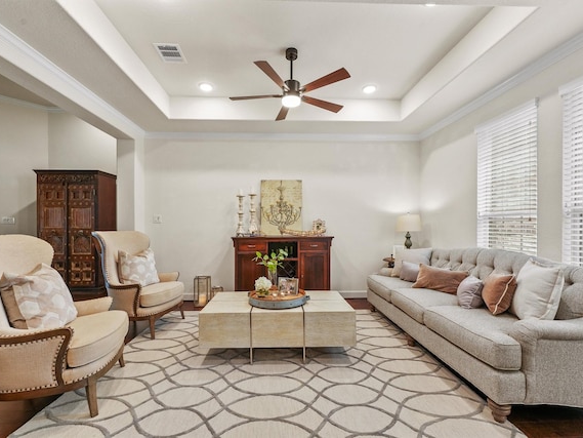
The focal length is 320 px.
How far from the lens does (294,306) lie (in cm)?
283

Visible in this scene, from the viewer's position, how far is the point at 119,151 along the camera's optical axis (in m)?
4.58

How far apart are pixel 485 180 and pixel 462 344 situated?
227cm

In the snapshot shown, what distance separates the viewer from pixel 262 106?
14.3 ft

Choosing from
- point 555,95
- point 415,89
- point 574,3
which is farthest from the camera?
point 415,89

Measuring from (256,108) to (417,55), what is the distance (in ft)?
6.79

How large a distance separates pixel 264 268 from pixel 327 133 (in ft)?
7.71

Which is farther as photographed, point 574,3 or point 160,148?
point 160,148

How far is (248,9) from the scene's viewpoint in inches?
100

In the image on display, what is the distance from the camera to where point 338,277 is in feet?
16.9

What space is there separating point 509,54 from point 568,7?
59 centimetres

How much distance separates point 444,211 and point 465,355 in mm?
2696

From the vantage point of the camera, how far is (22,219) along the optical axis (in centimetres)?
517

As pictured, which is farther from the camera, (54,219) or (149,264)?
(54,219)

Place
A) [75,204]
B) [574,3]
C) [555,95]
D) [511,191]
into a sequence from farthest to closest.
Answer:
[75,204], [511,191], [555,95], [574,3]

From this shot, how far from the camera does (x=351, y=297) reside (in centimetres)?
512

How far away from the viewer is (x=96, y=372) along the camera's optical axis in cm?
200

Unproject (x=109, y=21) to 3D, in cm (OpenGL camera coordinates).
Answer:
(-154, 167, -261)

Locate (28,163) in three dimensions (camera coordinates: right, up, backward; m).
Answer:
(-4.47, 0.94, -5.20)

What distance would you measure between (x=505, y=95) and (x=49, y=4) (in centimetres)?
402

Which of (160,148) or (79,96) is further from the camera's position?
(160,148)

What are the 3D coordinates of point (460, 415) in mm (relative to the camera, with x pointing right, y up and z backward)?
(1049, -1226, -2014)

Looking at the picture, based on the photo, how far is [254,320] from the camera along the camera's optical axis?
267 centimetres
